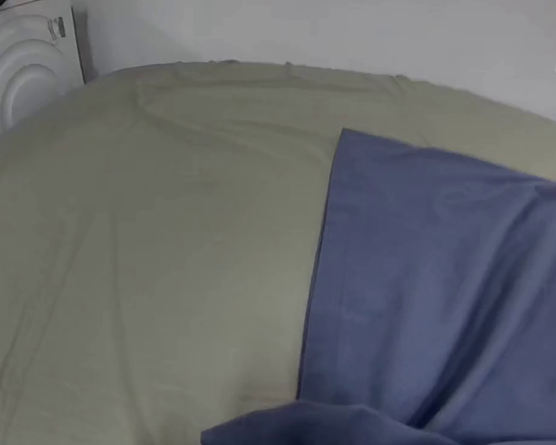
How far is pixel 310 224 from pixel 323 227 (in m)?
0.016

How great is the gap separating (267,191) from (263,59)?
0.887 meters

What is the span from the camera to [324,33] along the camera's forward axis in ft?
3.348

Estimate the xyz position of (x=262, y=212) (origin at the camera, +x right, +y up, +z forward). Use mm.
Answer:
(-15, 11, 352)

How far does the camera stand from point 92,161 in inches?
18.38

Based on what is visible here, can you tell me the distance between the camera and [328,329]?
0.229 meters

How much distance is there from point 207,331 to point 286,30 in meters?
1.073

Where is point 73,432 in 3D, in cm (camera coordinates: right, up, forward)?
(-13.4, -12.2, 16.6)

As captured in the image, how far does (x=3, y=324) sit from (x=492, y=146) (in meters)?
0.783

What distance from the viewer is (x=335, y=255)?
28.9 cm

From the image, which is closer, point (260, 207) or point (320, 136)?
point (260, 207)

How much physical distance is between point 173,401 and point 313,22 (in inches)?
44.33

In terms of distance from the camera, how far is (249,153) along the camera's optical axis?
46.5cm

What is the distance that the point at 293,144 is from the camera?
1.616 ft

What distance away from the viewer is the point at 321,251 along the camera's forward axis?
294mm

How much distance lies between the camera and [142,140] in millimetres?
517

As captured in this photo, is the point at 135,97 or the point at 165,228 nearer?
the point at 165,228

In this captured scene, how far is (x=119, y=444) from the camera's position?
0.163 metres

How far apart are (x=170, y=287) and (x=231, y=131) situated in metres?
0.329

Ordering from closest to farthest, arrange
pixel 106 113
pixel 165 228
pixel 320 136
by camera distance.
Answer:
pixel 165 228, pixel 320 136, pixel 106 113

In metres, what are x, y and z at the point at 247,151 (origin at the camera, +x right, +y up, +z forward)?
(-0.041, 0.096, 0.468)

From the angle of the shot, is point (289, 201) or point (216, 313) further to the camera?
point (289, 201)

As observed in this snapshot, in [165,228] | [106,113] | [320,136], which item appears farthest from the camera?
[106,113]
